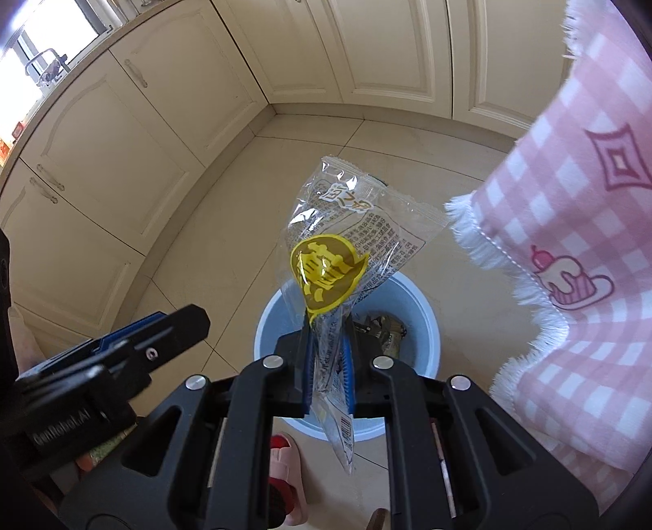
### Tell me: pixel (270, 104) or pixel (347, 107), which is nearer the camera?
pixel (347, 107)

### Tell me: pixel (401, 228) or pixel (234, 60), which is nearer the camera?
pixel (401, 228)

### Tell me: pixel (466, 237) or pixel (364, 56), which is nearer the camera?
pixel (466, 237)

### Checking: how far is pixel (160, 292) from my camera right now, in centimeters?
78.5

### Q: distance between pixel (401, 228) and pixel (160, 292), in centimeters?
95.6

